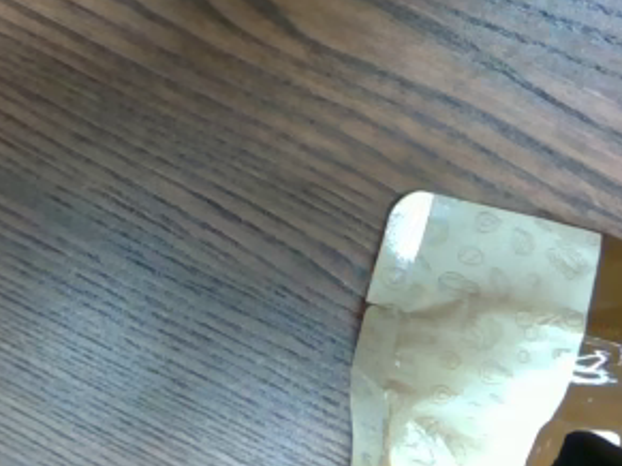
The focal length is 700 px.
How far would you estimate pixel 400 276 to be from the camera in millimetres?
165

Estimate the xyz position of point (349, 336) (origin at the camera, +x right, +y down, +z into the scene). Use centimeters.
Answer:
(0.9, 2.5, 17.5)

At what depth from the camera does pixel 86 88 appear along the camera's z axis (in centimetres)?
15.4

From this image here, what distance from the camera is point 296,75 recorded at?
0.15 metres

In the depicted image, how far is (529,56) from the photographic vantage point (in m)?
0.15

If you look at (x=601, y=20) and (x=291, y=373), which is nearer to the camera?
(x=601, y=20)

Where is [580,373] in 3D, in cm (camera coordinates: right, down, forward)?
(5.6, 3.0, 16.0)

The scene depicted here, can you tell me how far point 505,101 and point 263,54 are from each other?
52 millimetres

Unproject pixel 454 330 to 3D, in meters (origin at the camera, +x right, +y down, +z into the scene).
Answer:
(0.030, 0.021, 0.161)

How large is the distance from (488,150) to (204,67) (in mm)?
64

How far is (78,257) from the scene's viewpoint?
0.17 meters

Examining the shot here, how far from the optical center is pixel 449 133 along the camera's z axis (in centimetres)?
15.8

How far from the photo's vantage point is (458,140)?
0.16m

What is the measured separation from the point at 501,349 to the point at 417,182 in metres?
0.04

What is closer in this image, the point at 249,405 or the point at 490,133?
the point at 490,133

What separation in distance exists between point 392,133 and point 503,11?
0.106 feet

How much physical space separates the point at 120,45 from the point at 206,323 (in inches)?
2.80

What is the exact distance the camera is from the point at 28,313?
0.573 feet

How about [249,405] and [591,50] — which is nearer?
[591,50]

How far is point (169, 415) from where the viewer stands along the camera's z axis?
0.606 feet
